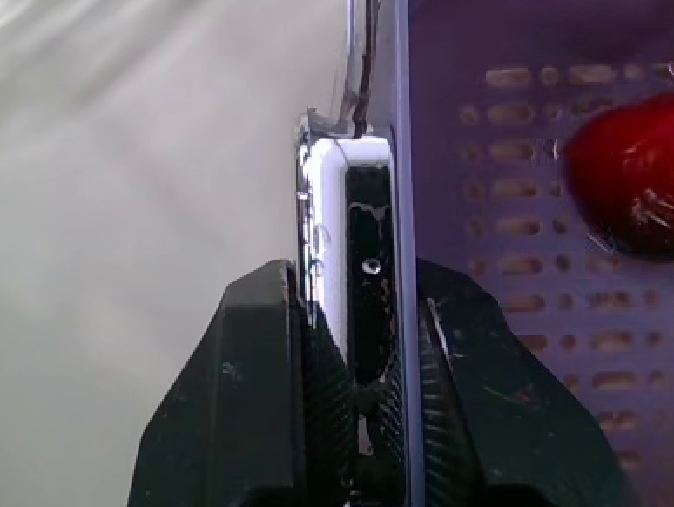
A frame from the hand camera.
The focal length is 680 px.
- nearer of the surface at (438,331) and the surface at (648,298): surface at (438,331)
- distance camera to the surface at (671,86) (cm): 13.3
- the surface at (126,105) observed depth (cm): 15.0
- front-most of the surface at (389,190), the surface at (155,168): surface at (389,190)
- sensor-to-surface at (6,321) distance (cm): 14.3
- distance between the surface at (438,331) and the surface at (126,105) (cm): 10.4
